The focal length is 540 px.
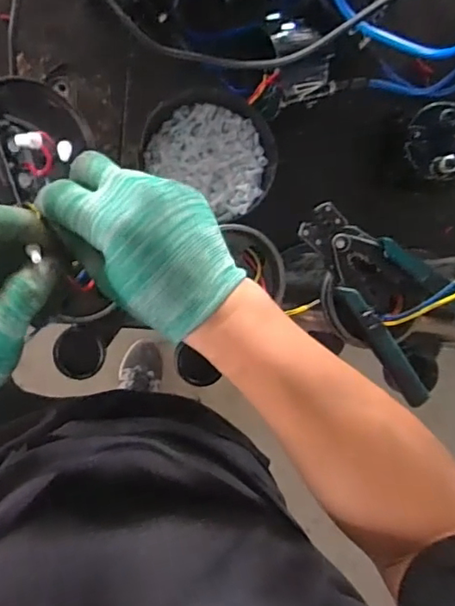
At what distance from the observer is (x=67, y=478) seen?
0.39 m

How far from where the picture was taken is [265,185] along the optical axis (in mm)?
599

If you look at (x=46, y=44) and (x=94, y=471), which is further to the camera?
(x=46, y=44)

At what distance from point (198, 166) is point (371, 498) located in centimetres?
38.9

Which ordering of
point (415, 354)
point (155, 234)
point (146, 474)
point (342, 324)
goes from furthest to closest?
1. point (415, 354)
2. point (342, 324)
3. point (146, 474)
4. point (155, 234)

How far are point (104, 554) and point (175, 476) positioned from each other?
0.322 feet

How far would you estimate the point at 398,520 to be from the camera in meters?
0.35

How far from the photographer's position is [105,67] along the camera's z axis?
1.937 feet

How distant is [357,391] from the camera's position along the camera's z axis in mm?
375

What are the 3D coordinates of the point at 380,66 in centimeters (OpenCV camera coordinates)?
(17.5, -27.3, 63.7)

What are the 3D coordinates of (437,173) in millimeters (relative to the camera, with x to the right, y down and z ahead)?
(232, -144, 617)

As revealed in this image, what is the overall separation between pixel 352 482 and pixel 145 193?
0.762 feet

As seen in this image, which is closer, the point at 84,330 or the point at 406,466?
the point at 406,466

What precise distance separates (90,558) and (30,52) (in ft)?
1.72

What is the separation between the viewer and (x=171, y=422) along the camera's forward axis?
54.1 centimetres

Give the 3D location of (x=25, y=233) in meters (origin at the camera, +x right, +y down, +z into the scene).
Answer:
(-0.126, -0.043, 0.326)

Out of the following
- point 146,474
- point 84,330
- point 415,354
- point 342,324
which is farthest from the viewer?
point 415,354

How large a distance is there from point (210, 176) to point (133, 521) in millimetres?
380

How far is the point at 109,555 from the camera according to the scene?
1.017 feet

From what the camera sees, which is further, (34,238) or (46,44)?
(46,44)

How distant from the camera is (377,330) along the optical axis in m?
0.45

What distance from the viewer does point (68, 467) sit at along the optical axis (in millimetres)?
409
